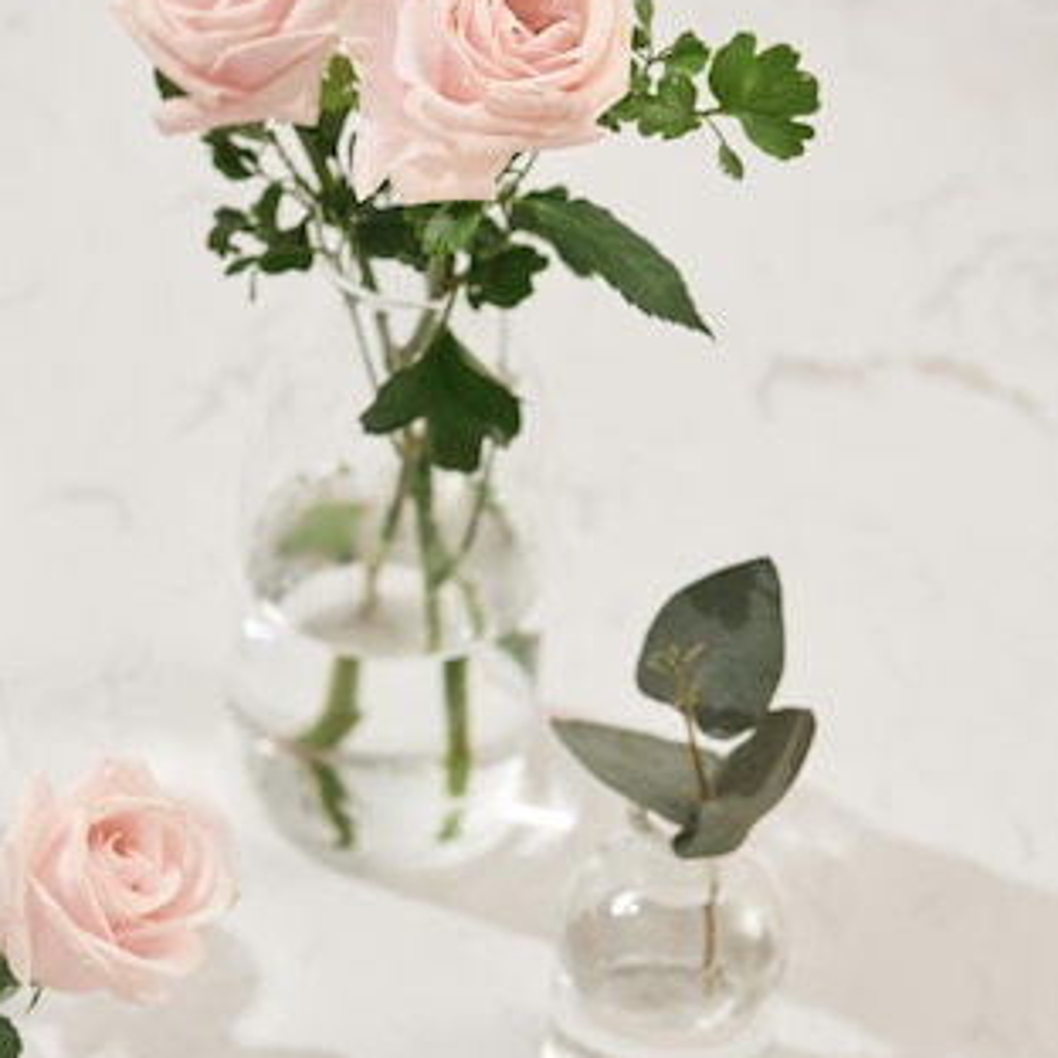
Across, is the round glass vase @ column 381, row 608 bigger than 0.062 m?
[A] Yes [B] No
[A] Yes

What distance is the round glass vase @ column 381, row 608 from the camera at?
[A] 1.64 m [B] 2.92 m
[A] 1.64 m

